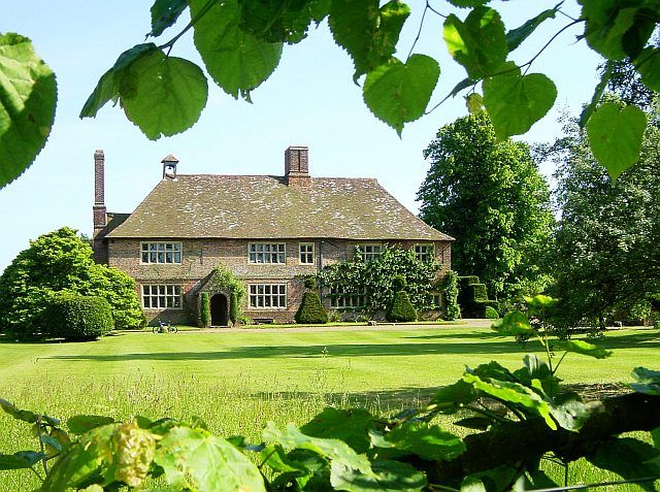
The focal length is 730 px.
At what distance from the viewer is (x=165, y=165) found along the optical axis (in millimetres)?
39938

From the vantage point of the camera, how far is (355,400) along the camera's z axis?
32.8ft

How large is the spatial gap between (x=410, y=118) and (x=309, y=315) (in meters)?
36.0

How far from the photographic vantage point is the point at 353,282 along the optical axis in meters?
38.2

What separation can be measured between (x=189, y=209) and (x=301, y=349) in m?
19.1

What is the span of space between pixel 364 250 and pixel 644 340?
1822 centimetres

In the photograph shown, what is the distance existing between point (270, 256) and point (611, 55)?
37.1 metres

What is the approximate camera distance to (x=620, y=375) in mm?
12969

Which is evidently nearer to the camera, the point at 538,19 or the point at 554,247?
the point at 538,19

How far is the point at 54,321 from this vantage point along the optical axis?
27.5m

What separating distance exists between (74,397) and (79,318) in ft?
61.6

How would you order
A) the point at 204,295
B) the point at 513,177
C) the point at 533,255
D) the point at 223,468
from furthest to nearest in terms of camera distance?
1. the point at 513,177
2. the point at 204,295
3. the point at 533,255
4. the point at 223,468

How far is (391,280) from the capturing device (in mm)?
38438

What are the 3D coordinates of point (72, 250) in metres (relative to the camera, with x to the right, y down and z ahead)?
(-11.14, 0.18, 31.45)

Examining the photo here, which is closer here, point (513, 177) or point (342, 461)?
point (342, 461)

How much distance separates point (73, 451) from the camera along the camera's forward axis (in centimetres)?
62

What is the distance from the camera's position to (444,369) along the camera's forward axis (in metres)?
14.6

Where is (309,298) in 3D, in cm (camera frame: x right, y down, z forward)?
(-103, 268, 3706)

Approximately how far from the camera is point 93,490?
65 cm

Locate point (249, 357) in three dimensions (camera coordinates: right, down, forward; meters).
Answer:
(-2.08, 2.87, 18.70)

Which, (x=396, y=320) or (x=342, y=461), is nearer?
(x=342, y=461)

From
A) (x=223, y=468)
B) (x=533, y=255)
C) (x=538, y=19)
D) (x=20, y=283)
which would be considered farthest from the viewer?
(x=20, y=283)

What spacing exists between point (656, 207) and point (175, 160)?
31.3 m
